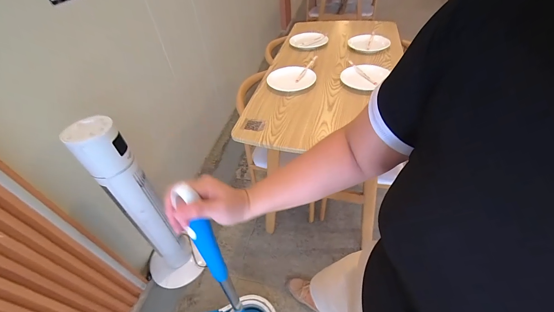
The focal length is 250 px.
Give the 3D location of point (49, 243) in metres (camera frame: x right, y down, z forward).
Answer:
(-0.670, 0.256, 0.725)

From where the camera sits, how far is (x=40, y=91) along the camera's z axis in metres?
1.13

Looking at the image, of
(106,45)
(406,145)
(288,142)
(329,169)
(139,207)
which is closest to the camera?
(406,145)

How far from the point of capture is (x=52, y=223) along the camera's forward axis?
0.72 metres

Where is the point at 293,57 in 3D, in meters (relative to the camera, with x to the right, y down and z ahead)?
(0.080, -0.476, 1.197)

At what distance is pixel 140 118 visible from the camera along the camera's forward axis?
1.91 metres

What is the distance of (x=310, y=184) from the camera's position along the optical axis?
0.37 metres

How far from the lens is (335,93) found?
0.91 m

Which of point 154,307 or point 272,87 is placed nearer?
point 272,87

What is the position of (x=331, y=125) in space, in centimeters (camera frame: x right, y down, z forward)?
(17.1, -9.5, 77.9)

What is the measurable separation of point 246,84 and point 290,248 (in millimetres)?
872

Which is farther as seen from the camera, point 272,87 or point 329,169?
point 272,87

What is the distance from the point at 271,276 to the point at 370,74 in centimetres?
99.0

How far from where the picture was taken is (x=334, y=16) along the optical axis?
2320mm

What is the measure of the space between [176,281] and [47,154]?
787mm

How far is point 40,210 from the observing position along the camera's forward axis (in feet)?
2.26

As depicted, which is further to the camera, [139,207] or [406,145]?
[139,207]

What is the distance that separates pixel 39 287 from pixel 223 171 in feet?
3.14

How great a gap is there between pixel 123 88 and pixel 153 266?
1164 mm

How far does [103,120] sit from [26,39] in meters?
0.49

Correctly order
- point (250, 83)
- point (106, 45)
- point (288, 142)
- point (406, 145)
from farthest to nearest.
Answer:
point (106, 45)
point (250, 83)
point (288, 142)
point (406, 145)

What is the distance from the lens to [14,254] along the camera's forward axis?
0.65 m

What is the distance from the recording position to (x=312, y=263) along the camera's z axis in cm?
113.8
